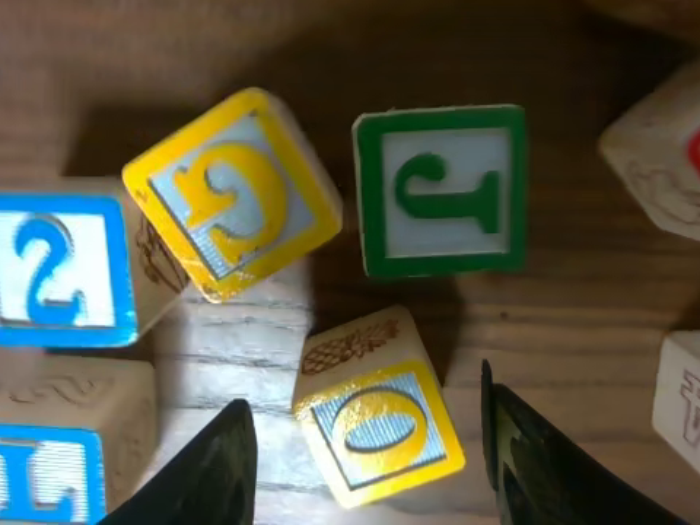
Q1. The cube at x=369, y=409, left or right of the fingertips, and how much? Reply in plain English.
A1. Close to 3 mm right.

Q2. Lining up with the green block — what's the left/right and up/down move for the gripper? Reply in plain English.
A2. 15 mm right and 53 mm up, roughly.

Q3. How much farther forward along the gripper's pointing direction is the green block than the fingertips? Reply in plain English.
A3. Close to 11 mm.

